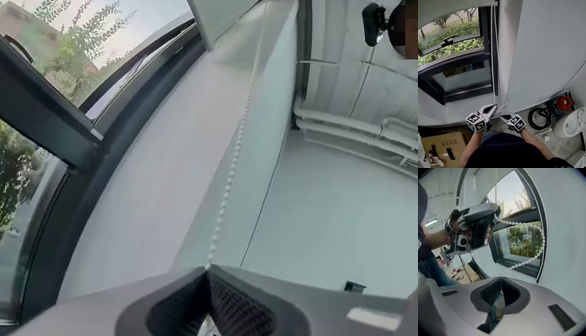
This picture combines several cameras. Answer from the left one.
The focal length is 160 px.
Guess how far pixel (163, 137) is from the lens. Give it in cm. 31.9 cm from the camera.
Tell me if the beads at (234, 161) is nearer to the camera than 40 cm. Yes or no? yes
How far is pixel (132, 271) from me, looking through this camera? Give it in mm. Maybe 194 mm.
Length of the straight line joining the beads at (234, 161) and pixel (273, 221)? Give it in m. Best guess: 1.482 m.
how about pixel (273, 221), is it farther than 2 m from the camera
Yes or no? no
